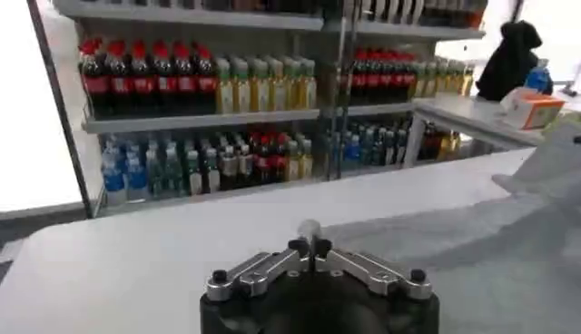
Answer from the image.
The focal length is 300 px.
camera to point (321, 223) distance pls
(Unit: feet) 1.4 ft
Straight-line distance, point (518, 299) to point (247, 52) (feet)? 4.6 ft
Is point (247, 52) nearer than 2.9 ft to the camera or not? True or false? false
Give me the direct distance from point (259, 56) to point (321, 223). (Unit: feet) 3.5 ft
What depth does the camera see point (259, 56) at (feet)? 4.3 ft
